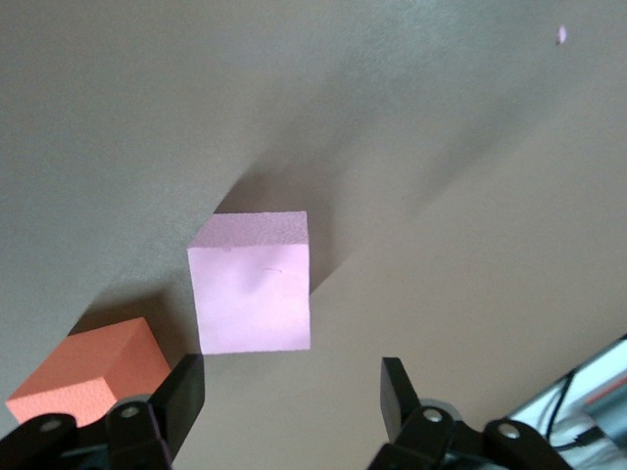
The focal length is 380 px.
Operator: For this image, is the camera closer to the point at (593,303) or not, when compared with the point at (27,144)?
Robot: no
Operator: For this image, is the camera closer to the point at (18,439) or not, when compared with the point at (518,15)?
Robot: yes
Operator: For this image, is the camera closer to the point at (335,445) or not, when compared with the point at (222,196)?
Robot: no
